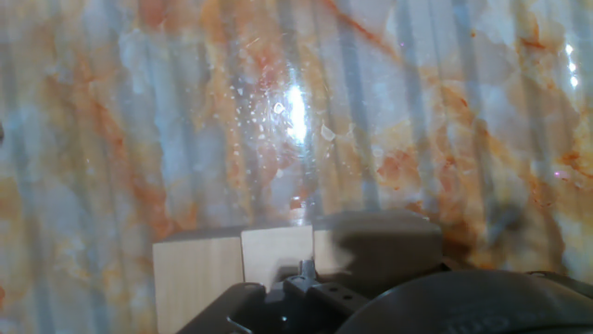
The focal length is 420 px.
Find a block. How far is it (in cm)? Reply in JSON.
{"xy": [196, 256], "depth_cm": 27.6}
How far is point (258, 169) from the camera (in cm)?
33.3
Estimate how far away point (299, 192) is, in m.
0.332
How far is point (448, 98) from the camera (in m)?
0.329
